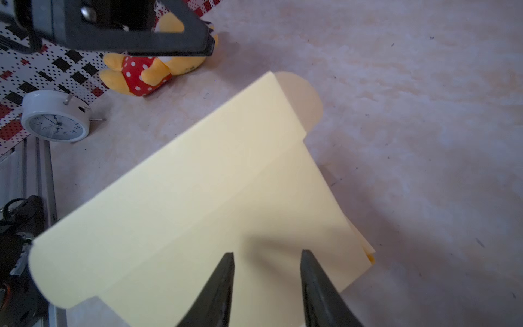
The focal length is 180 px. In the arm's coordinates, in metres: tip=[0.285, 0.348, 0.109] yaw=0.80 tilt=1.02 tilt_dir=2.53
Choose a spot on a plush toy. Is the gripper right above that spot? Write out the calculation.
Plush toy: at (138, 72)
Spot straight below the gripper: (271, 265)
Offset right in the image ≈ -0.236 m
Offset up in the image ≈ 0.280 m
Image right, in the arm's axes = (cos(yaw), sin(yaw)) = (cos(0.80), sin(0.80)) = (0.697, 0.717)
Image up, in the arm's axes = (-sin(yaw), cos(yaw)) = (-0.717, 0.697)
Move = offset right * image right + offset up * image up = -0.236 * (0.697, 0.717) + 0.280 * (-0.717, 0.697) = (-0.365, 0.026) m
Target = tip + move = (0.285, 0.348) + (-0.365, 0.026) = (-0.080, 0.374) m
Distance to move = sqrt((-0.365)^2 + 0.026^2) = 0.366 m
Lined up (within 0.02 m)? 0.366 >= 0.02, so no
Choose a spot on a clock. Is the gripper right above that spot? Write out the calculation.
Clock: at (55, 117)
Spot straight below the gripper: (271, 265)
Offset right in the image ≈ -0.384 m
Offset up in the image ≈ 0.216 m
Image right, in the arm's axes = (cos(yaw), sin(yaw)) = (cos(0.80), sin(0.80)) = (0.697, 0.717)
Image up, in the arm's axes = (-sin(yaw), cos(yaw)) = (-0.717, 0.697)
Move = offset right * image right + offset up * image up = -0.384 * (0.697, 0.717) + 0.216 * (-0.717, 0.697) = (-0.423, -0.125) m
Target = tip + move = (0.285, 0.348) + (-0.423, -0.125) = (-0.138, 0.223) m
Distance to move = sqrt((-0.423)^2 + (-0.125)^2) = 0.441 m
Lined up (within 0.02 m)? 0.441 >= 0.02, so no
